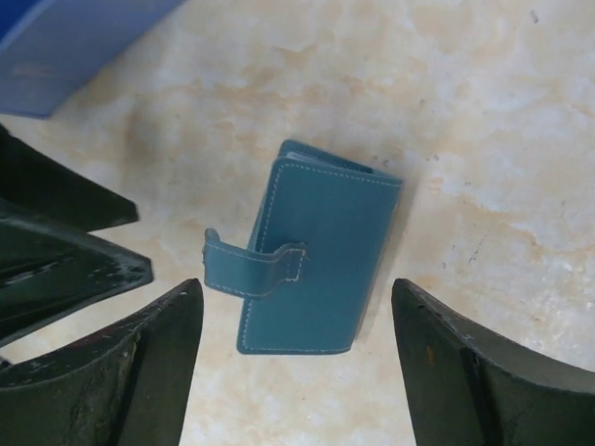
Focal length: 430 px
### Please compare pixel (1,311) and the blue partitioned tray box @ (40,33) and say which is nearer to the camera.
pixel (1,311)

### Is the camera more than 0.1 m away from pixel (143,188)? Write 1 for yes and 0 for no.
1

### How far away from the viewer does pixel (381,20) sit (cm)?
24.0

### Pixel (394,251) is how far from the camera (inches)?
9.7

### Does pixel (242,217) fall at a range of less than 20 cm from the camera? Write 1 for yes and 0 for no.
0

